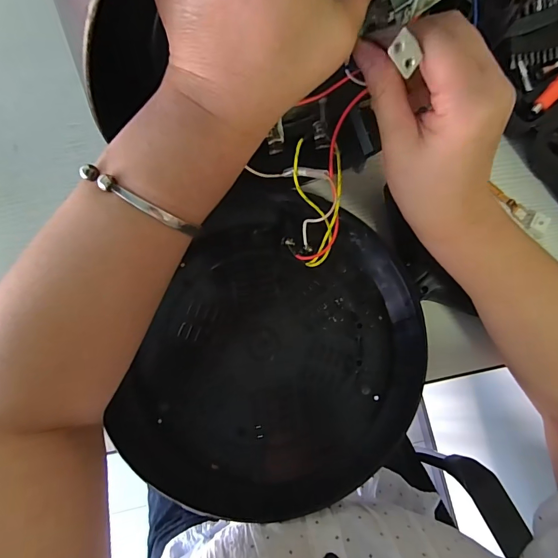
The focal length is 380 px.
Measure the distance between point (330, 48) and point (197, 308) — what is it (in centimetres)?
21.8

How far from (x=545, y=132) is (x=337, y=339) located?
0.889ft

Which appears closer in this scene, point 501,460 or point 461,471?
point 461,471

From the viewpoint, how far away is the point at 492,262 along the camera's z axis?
9.12 inches

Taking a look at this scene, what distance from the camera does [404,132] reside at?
0.21 metres

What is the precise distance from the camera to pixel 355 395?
300 millimetres

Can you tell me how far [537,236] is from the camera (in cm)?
34.7

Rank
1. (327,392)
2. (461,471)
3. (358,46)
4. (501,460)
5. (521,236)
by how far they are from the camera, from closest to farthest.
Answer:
(358,46) → (521,236) → (327,392) → (461,471) → (501,460)

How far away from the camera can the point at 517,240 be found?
0.24m

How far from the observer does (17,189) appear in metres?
0.40

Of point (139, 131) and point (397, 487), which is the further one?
point (397, 487)

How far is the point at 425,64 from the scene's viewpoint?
0.629 ft

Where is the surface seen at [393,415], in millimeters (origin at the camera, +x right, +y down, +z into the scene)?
(91, 109, 280)

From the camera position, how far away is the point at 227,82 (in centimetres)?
18.6

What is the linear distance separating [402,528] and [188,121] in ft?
0.92

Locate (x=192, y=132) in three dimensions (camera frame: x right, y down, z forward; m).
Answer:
(-0.039, -0.066, 0.191)

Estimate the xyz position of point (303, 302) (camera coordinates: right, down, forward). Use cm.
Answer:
(2.3, 2.3, 32.9)

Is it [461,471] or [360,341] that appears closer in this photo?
[360,341]

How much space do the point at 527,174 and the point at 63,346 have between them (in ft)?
1.38

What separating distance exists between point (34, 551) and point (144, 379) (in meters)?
0.15

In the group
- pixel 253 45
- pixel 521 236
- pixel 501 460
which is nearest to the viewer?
pixel 253 45

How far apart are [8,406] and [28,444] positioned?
0.070 feet

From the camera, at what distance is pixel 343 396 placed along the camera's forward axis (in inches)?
11.82
